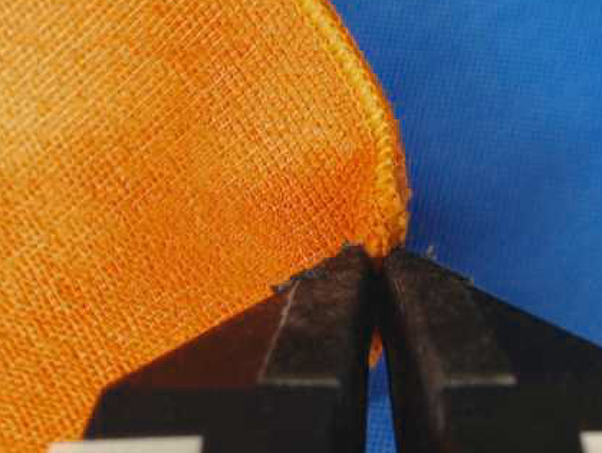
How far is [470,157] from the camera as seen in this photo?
20.4 centimetres

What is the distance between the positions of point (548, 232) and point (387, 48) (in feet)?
0.179

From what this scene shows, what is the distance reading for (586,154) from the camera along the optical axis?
203mm

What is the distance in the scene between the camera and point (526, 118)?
205mm

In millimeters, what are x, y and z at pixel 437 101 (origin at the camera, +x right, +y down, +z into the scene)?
(30, -28, 207)

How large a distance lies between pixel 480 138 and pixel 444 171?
11 millimetres

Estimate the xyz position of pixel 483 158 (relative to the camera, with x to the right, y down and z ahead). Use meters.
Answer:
(0.040, -0.015, 0.204)

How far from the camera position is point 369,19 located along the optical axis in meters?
0.212

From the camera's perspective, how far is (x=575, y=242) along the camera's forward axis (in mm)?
200

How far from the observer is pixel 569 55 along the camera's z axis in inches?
8.17

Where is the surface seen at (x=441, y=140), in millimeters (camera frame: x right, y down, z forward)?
(31, -19, 206)

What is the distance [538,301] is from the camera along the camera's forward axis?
19.8 centimetres

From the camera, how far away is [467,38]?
0.687ft

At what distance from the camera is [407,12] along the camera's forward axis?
211mm

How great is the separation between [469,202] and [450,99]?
24 mm
